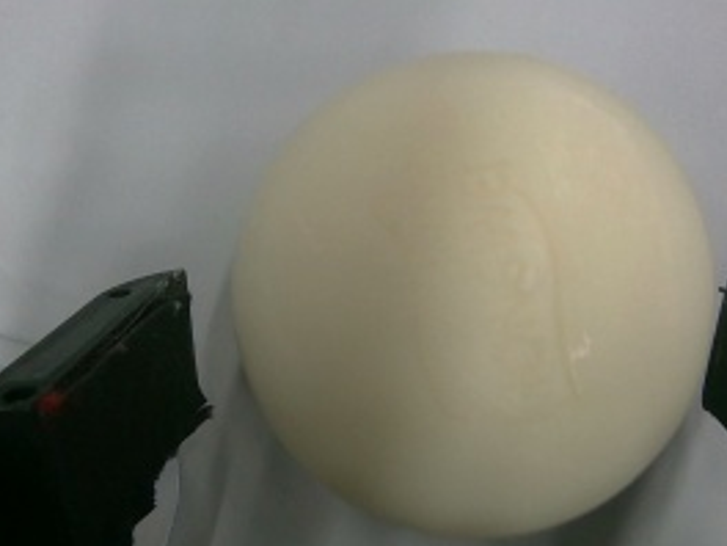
Input: If I'm looking through this camera, how far away is the surface at <524, 312>? Report lengths in millimeters.
Output: That's 73 mm.
Input: The surface at <425, 437> is how far from the camera? Report lengths in millimeters.
Output: 73 mm.
Input: Seen from the camera, which is farther off, the surface at <9, 142> or the surface at <298, 257>?
Output: That's the surface at <9, 142>.
Input: From where this photo was taken, how far away is the surface at <667, 539>? Report lengths in millimeters.
Output: Depth: 105 mm.
